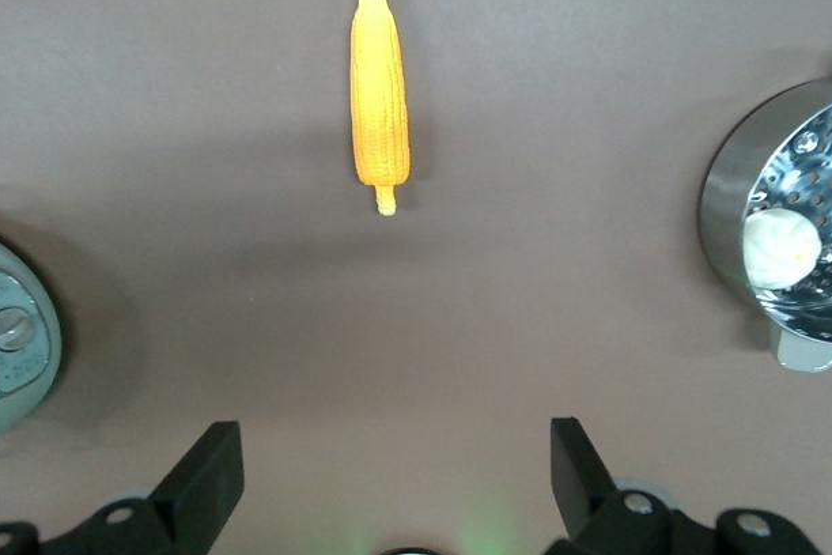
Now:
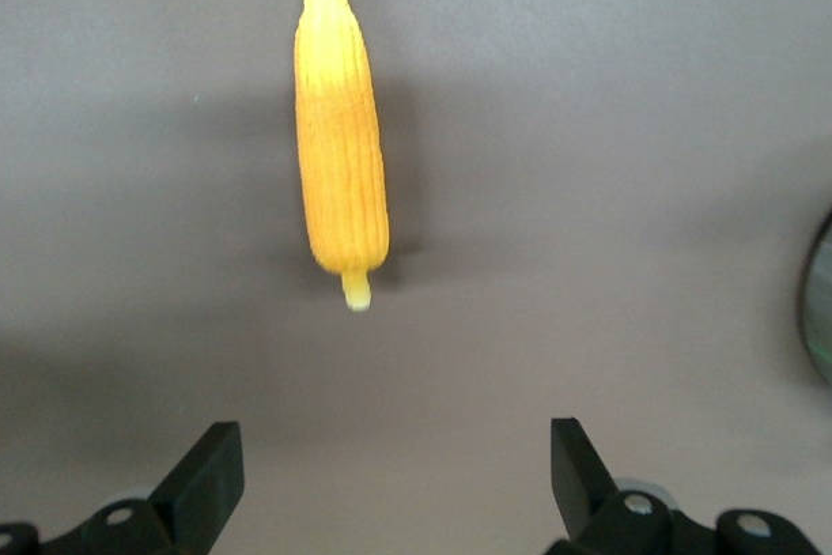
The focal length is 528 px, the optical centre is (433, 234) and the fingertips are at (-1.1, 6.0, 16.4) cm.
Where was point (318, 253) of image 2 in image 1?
[361, 172]
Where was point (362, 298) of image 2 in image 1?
[389, 208]
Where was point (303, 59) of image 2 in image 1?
[357, 38]
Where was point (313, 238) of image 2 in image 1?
[358, 162]
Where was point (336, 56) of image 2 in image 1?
[380, 36]
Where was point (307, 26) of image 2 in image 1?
[361, 16]
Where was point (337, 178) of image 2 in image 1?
[378, 118]
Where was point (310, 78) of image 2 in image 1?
[362, 50]
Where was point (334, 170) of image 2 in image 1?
[375, 112]
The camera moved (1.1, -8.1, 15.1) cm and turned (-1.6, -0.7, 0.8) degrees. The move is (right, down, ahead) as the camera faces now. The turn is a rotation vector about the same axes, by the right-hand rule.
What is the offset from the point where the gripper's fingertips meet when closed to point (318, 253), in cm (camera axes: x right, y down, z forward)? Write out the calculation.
Match in image 1: (361, 172)
Lens distortion: small
With the camera's turn undone = (361, 172) rotated by (1.6, 0.7, -0.8) degrees = (366, 158)
Parallax in y = 158 - 253 = -95 px
Pixels from centre = 158 - 234 = -76 px
Depth = (focal length · move down - pixels from centre · move ahead) / parallax = (528 · (-8.1) - (-76) · 15.1) / (-95) = (-4276.8 - (-1147.6)) / (-95) = -3129.2 / (-95) = 32.9 cm
Right of the camera = (x - centre x) · depth / focal length = (318 - 433) · 32.9 / 528 = -7.2 cm
Down from the camera = (y - centre y) · depth / focal length = (253 - 234) · 32.9 / 528 = 1.2 cm
Offset = (right, down, depth) - fingertips = (-7.2, 1.2, 32.9) - (-1.1, 6.0, 16.4) = (-6.1, -4.8, 16.5) cm
If I closed now, would that point be between the fingertips? no
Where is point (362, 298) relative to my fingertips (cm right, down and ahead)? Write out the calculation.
Match in image 1: (389, 208)
Lens distortion: small
With the camera's turn undone = (389, 208) rotated by (1.6, 0.7, -0.8) degrees = (395, 194)
Parallax in y = 194 - 298 = -104 px
Pixels from centre = 194 - 234 = -40 px
Depth = (focal length · move down - pixels from centre · move ahead) / parallax = (528 · (-8.1) - (-40) · 15.1) / (-104) = (-4276.8 - (-604)) / (-104) = -3672.8 / (-104) = 35.3 cm
Right of the camera = (x - centre x) · depth / focal length = (362 - 433) · 35.3 / 528 = -4.7 cm
Down from the camera = (y - centre y) · depth / focal length = (298 - 234) · 35.3 / 528 = 4.3 cm
Offset = (right, down, depth) - fingertips = (-4.7, 4.3, 35.3) - (-1.1, 6.0, 16.4) = (-3.6, -1.7, 18.9) cm
If I closed now, would that point be between the fingertips? no
